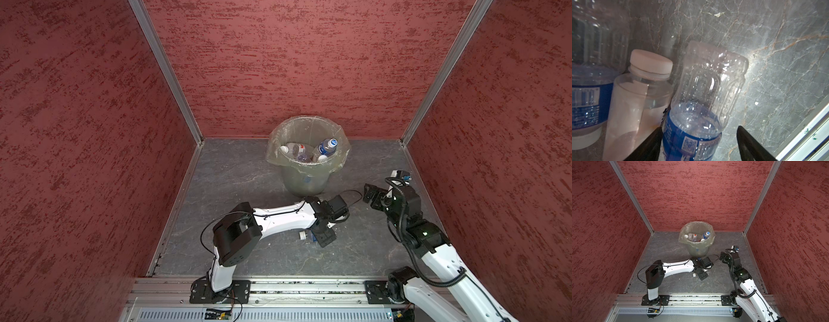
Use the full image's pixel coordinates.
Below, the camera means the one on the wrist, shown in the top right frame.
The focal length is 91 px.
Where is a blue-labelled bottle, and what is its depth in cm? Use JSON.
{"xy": [705, 90], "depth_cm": 13.3}
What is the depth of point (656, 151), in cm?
8.2
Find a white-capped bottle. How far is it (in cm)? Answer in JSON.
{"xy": [641, 90], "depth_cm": 8.1}
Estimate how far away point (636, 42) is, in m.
0.122
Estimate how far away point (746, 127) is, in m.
0.143
